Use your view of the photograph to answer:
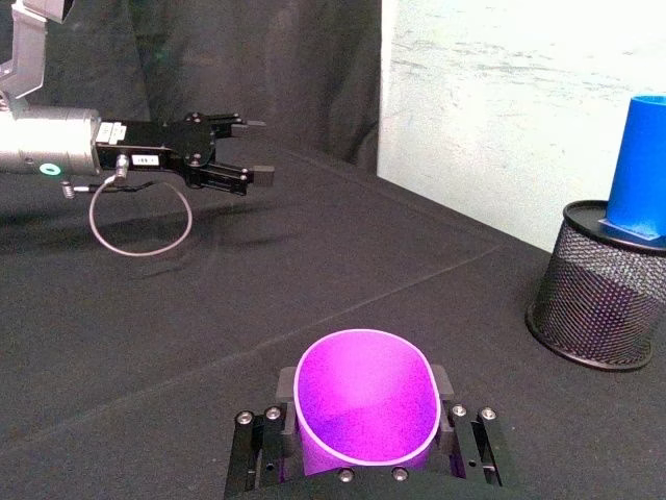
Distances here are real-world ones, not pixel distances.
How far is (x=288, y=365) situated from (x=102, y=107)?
2.098 feet

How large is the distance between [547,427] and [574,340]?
7.7cm

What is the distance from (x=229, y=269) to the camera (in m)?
0.40

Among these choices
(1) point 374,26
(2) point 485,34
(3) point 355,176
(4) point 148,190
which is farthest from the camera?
(1) point 374,26

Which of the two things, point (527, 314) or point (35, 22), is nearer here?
point (35, 22)

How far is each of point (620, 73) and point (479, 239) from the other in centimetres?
35.3

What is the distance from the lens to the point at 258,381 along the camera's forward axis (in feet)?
0.90

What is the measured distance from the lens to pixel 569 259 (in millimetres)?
283

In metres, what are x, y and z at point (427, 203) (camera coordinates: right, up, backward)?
(0.132, 0.065, -0.568)

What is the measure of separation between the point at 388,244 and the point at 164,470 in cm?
31.1

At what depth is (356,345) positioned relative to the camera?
0.547 ft

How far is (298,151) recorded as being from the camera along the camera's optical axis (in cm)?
78.7

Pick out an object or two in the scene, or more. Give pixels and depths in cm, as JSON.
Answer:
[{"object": "purple cup", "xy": [364, 400], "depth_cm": 17.2}]

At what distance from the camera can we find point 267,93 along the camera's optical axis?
0.85 meters

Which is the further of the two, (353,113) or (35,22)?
(353,113)

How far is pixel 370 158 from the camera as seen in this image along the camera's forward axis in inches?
42.34

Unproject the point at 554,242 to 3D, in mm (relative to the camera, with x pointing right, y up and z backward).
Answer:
(394, 15, -723)

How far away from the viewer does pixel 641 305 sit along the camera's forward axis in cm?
26.3
